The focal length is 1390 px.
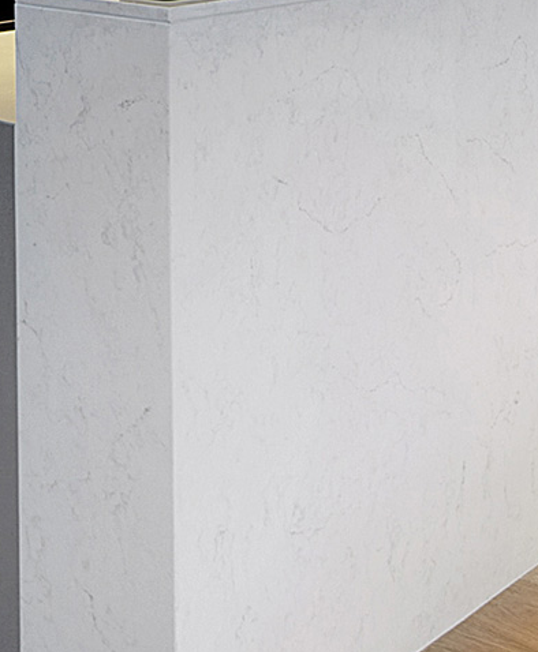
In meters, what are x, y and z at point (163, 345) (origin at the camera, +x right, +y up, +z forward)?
(-0.13, -0.02, 1.70)

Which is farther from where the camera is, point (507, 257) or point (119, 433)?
point (507, 257)

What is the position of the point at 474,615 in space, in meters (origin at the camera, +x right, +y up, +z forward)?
(0.34, -0.48, 2.36)

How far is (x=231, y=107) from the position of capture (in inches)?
66.9

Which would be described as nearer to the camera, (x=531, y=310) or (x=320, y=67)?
(x=320, y=67)

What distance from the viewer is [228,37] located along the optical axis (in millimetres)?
1669

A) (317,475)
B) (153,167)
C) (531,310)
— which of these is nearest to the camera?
(153,167)

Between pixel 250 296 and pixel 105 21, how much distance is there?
394 millimetres

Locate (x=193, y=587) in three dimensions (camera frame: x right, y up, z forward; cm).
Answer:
(-10, -33, 180)

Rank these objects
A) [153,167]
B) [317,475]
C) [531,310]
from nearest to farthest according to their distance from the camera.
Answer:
[153,167]
[317,475]
[531,310]

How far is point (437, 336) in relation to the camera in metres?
2.15

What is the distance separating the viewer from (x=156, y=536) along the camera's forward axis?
1.78 m

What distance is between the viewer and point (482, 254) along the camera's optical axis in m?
2.21

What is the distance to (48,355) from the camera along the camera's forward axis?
6.13 feet

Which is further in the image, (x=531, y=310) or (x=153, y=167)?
(x=531, y=310)

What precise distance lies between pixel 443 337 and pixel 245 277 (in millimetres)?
500

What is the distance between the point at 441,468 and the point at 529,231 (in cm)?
43

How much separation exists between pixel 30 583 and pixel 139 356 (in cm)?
45

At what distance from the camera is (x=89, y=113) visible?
1.72 m

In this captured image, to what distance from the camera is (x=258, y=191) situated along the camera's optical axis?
5.80 ft

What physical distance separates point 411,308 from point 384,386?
0.13 metres

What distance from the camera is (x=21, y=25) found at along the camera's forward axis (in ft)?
5.84

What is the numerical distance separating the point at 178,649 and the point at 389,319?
567 mm
